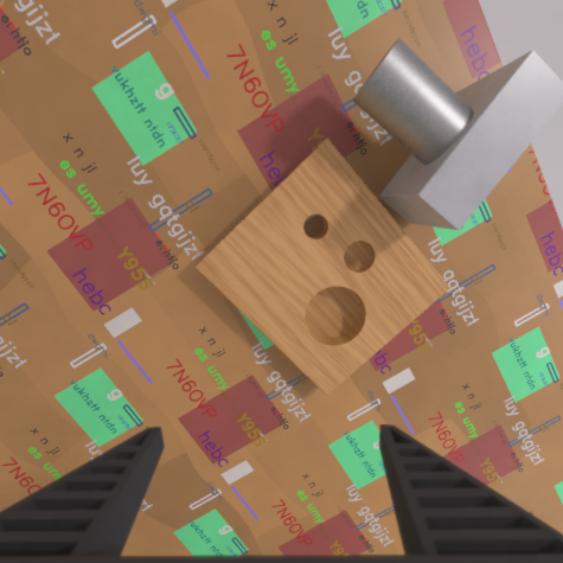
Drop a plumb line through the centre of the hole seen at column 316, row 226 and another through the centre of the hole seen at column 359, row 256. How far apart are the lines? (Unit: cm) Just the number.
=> 3.6
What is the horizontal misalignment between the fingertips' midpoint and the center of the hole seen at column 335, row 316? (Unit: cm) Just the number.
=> 5.1
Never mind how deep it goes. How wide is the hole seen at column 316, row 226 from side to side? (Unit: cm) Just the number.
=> 1.6
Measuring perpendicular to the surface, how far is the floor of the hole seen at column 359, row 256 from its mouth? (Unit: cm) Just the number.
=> 1.0
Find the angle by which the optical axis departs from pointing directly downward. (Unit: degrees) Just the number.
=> 11
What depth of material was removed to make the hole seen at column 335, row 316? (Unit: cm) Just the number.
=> 1.7
